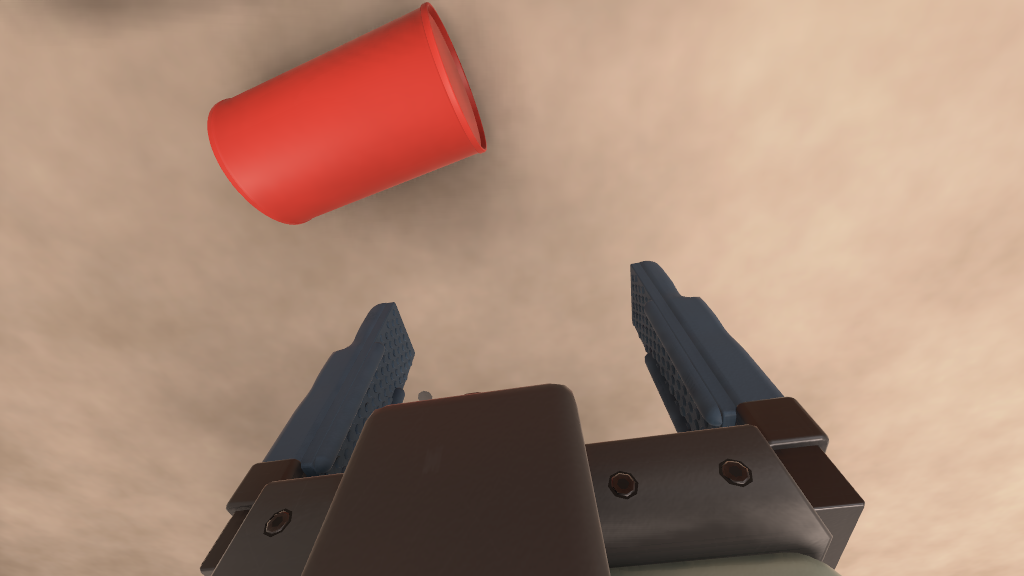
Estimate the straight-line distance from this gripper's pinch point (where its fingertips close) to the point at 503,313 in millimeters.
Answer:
151

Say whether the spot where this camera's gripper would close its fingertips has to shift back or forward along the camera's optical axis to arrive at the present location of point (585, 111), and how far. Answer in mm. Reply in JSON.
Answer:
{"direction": "forward", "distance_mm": 76}

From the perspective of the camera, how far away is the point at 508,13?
210 mm

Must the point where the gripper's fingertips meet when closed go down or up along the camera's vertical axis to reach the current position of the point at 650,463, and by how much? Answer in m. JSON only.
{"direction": "down", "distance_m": 0.020}

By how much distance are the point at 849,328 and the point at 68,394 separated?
2.297ft

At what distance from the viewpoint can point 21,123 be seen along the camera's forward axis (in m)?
0.239

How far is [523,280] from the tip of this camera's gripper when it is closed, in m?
0.136

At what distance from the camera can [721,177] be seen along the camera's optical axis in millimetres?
254

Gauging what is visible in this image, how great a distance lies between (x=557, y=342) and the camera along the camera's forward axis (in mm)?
323

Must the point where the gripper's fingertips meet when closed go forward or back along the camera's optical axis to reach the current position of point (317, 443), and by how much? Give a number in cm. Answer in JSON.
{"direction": "back", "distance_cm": 6.2}

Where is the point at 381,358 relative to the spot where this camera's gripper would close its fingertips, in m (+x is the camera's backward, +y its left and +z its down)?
(0.028, 0.046, 0.014)

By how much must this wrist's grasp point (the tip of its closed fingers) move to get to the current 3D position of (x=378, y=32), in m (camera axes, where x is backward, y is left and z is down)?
(-0.014, 0.062, -0.126)

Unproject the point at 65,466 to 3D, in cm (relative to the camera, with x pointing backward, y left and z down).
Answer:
(-40.7, 48.0, 19.2)

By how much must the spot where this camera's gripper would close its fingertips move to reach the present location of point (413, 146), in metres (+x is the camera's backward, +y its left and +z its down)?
(-0.025, 0.049, -0.078)

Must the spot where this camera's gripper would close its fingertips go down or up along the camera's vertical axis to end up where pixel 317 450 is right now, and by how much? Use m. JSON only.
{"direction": "down", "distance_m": 0.031}

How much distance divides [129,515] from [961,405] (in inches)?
35.48

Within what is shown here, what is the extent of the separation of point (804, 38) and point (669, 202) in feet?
0.364

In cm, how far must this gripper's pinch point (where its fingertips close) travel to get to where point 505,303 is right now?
14.6

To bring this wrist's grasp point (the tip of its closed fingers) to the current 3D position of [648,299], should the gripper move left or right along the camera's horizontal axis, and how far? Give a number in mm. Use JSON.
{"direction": "right", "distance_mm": 44}

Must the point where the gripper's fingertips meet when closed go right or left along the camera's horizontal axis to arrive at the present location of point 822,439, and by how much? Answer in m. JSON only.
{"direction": "right", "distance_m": 0.057}
